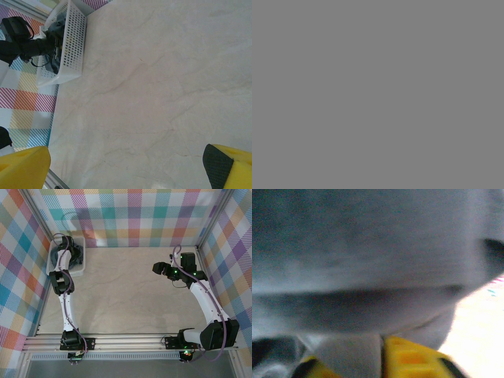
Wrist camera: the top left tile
Please give distance of the spot at pixel (133, 143) from the white basket at (72, 43). (in inches) No need to be exact.

Approximately 17 inches.

depth from camera for the counter at (157, 86)
(in inches) No need to be exact.

Approximately 14 inches.

What depth does the camera see the spot at pixel (138, 41) at? (in inches) No need to be exact.

Approximately 17 inches.

Camera-to-spot at pixel (184, 90) range? (in inches) No need to be exact.

Approximately 13 inches.

Guess how far the white basket at (72, 43) is from the lens. (in inches) No need to be exact.

Approximately 23 inches.

What's the distance between the spot at pixel (95, 138) and the counter at (157, 86)? (in inches) No need to be exact.

Approximately 11 inches.

What depth does the camera see the spot at pixel (227, 102) at? (in inches) No need to be exact.

Approximately 10 inches.

